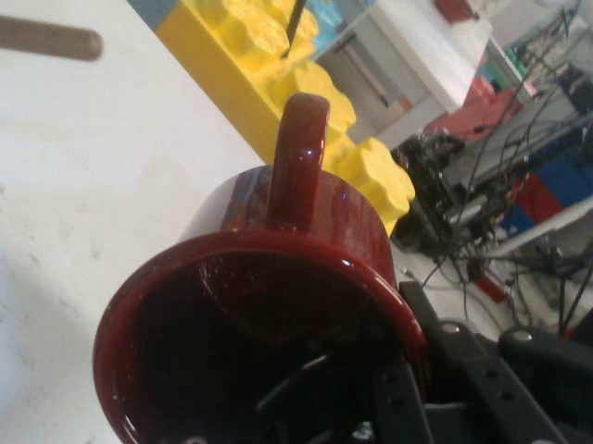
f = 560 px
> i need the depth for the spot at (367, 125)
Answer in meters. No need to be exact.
About 2.56 m
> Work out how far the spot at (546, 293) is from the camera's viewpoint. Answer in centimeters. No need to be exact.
About 306 cm
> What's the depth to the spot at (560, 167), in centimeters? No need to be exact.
About 284 cm
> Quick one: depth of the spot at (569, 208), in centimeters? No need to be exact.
About 269 cm
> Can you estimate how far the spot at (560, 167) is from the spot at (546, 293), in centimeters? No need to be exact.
About 70 cm
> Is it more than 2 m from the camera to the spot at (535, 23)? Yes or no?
Yes
